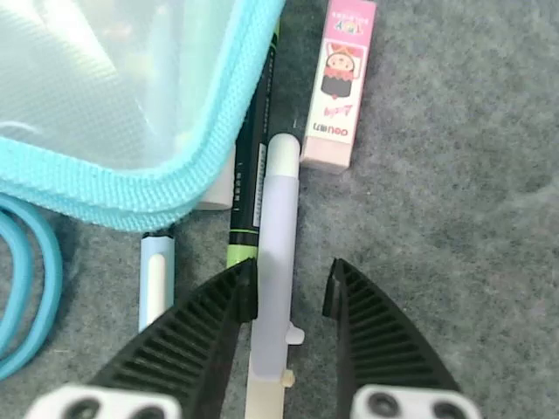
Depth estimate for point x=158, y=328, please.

9.1 centimeters.

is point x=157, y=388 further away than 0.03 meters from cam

Yes.

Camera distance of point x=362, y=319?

9.7 centimeters.

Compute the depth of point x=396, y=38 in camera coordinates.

14.8 centimeters.

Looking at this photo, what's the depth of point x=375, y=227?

13.9 centimeters.

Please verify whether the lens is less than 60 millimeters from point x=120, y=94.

No.

